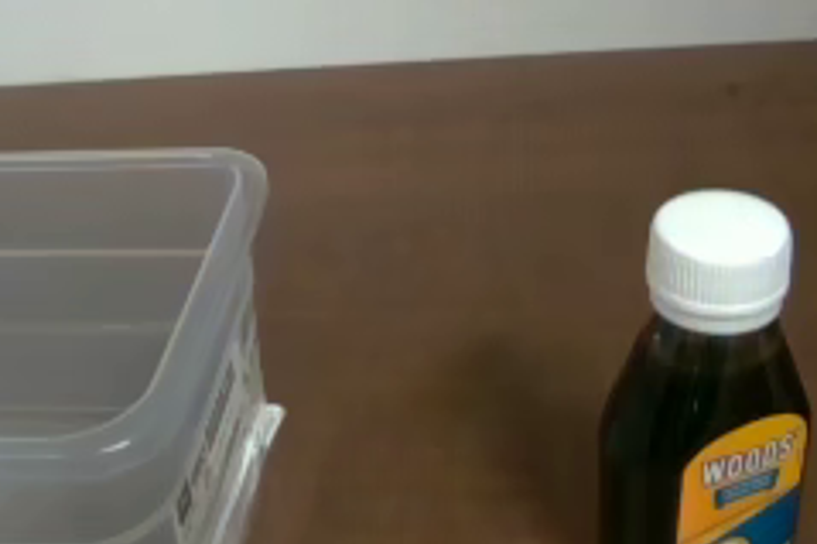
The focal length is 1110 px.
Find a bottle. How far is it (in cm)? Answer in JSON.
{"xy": [705, 415], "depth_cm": 25.4}
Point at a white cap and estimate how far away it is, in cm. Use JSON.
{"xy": [719, 237], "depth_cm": 24.3}
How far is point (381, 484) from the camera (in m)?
0.346
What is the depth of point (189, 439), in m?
0.255
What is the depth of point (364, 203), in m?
0.498
